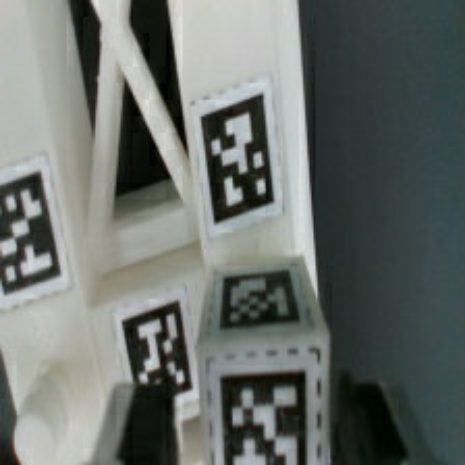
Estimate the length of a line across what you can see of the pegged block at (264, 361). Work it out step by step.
True size ≈ 3.0 cm
Edges: (200, 361), (329, 361)
Apparent size = 329 - 200 = 129 px
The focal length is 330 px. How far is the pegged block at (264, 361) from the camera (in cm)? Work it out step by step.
Depth = focal length · true size / apparent size = 330 · 3.0 / 129 = 7.7 cm
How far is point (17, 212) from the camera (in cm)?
10.4
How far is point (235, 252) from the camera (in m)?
0.11
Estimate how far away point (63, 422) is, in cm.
10.4
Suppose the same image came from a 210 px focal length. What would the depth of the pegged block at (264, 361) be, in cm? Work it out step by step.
Depth = focal length · true size / apparent size = 210 · 3.0 / 129 = 4.9 cm
